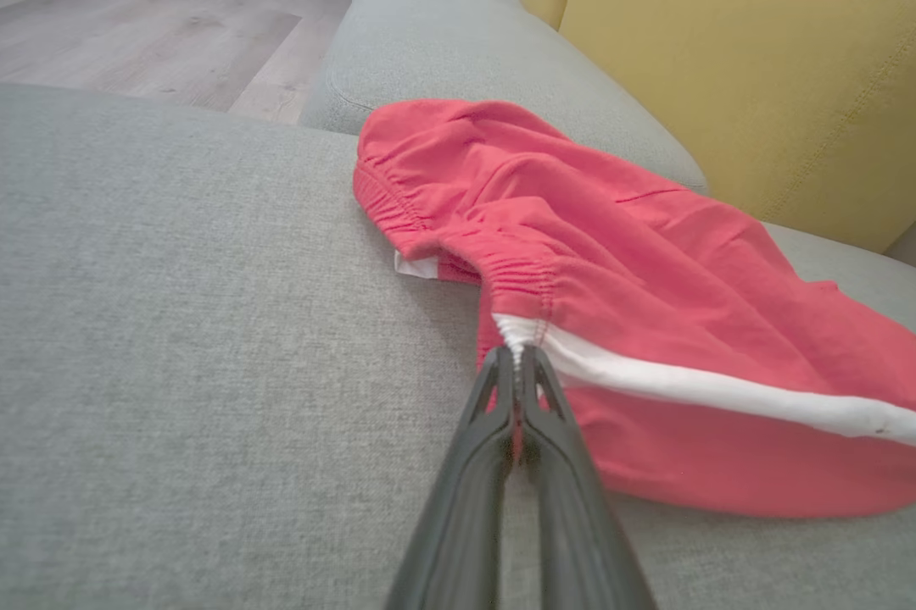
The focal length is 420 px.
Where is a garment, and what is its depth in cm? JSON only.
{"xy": [650, 322], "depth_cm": 14.0}
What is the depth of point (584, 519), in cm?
6.1
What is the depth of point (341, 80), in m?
0.456
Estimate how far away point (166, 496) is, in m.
0.101
